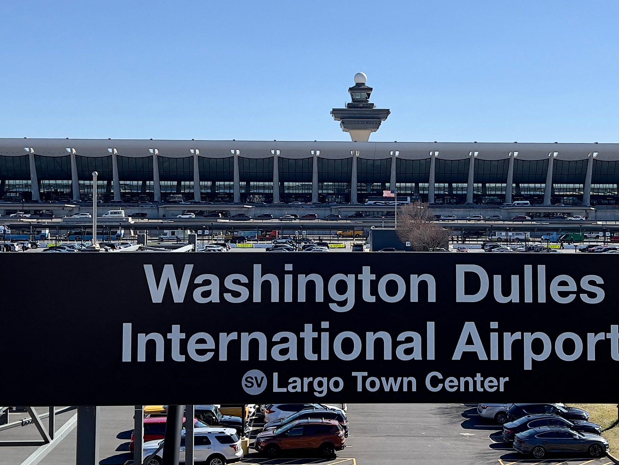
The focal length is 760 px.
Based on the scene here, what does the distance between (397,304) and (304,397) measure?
2.72 feet

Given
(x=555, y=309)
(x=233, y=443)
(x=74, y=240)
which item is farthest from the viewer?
(x=74, y=240)

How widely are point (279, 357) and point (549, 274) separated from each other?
1.82 metres

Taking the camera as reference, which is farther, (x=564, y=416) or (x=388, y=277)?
(x=564, y=416)

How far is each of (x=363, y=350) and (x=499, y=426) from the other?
73.5ft

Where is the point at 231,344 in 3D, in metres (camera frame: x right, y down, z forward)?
(-0.48, 0.70, 4.94)

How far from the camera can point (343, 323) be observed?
4.93 m

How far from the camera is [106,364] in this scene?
493 centimetres

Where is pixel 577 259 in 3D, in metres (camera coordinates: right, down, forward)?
(1.75, 0.18, 4.90)

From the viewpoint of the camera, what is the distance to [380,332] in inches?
194

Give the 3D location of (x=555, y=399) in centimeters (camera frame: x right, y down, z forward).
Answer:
(157, 105, 484)

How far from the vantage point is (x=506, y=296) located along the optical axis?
495 centimetres

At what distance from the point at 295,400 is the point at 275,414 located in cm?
2213

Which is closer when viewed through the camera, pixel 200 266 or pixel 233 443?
pixel 200 266

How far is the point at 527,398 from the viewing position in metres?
4.80

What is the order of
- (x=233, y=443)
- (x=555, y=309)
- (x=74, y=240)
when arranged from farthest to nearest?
(x=74, y=240), (x=233, y=443), (x=555, y=309)

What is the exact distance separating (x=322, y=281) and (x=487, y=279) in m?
1.08

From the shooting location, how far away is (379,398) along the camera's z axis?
4945mm

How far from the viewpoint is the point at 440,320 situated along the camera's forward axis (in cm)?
494

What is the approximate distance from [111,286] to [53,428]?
697 centimetres

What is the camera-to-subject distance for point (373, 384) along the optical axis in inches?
193

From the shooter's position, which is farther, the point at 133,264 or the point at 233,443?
the point at 233,443

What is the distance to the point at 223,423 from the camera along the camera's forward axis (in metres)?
25.2
